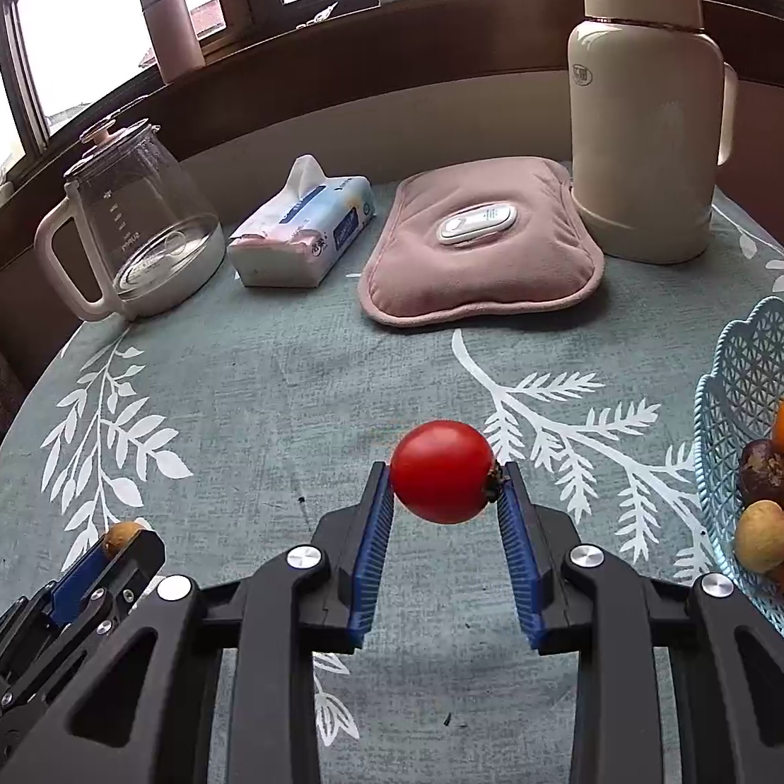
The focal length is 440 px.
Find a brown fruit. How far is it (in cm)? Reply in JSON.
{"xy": [765, 476], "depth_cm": 14.0}
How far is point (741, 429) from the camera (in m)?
0.173
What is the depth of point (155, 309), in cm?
38.3
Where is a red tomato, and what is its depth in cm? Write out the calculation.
Location: (444, 466)
Edge pixels: (390, 469), (495, 474)
Size in the image = √((495 − 390)² + (474 − 469)²) = 105 px
True size ≈ 2.8 cm
Distance = focal length × true size / size in the image = 440 × 2.8 / 105 = 11.7 cm
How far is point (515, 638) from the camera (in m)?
0.147
